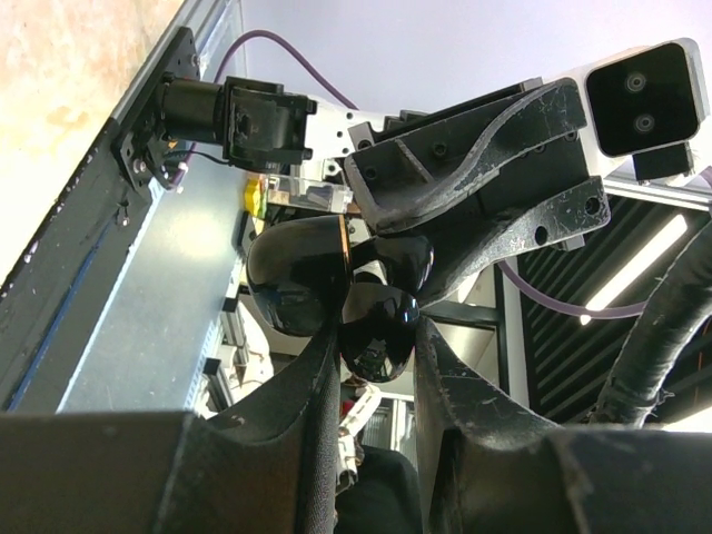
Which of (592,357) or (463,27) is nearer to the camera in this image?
(463,27)

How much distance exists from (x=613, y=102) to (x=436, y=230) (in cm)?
11.3

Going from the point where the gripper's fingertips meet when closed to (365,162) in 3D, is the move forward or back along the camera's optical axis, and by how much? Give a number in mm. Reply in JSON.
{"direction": "forward", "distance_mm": 44}

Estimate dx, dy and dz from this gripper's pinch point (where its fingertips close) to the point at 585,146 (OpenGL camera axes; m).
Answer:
(0.098, 0.075, -0.065)

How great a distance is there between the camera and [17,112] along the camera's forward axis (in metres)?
0.310

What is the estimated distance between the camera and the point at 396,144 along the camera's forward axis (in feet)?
0.639

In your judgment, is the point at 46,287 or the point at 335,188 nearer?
the point at 46,287

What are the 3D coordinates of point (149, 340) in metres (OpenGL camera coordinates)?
(-0.242, -0.087, -0.575)

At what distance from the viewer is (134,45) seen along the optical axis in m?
0.439

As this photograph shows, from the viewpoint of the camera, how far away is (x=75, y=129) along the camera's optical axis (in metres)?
0.373

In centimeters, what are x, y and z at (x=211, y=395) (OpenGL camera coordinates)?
(-27.0, -24.2, -91.9)

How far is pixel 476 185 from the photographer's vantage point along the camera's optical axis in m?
0.158

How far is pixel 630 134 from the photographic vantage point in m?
0.212

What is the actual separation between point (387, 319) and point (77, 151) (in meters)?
0.354

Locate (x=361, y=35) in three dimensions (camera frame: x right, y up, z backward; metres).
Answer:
(0.009, 0.361, -0.745)

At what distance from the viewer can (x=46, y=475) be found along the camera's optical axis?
1.27 inches

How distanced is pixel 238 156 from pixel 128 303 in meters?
0.189

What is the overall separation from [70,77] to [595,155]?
1.177 ft

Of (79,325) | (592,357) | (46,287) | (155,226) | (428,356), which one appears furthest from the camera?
(592,357)

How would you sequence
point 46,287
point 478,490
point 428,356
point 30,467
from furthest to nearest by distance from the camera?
point 46,287
point 428,356
point 478,490
point 30,467

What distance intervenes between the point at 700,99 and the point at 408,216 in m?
0.155

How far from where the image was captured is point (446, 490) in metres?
0.073

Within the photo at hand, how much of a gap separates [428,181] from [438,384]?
3.56 inches

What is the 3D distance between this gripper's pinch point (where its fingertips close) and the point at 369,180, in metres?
0.067

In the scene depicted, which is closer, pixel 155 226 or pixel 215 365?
pixel 155 226

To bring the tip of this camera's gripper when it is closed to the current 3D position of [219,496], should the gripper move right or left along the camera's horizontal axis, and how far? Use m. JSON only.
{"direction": "left", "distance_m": 0.019}

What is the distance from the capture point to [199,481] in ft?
0.125
